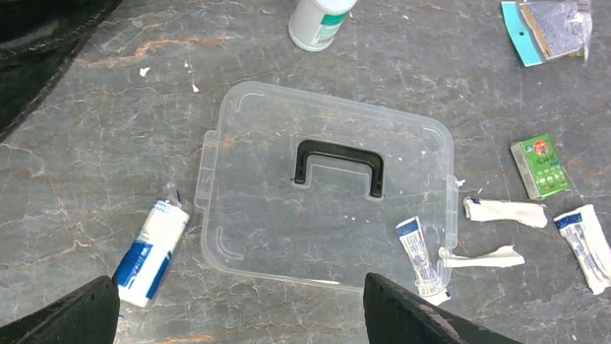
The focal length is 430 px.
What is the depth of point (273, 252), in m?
0.370
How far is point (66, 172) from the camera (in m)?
0.353
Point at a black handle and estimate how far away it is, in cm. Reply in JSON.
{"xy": [312, 147], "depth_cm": 36.5}
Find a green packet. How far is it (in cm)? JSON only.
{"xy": [543, 178], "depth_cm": 40.5}
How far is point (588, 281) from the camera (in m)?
0.413
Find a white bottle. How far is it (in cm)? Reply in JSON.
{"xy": [317, 18], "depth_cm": 36.5}
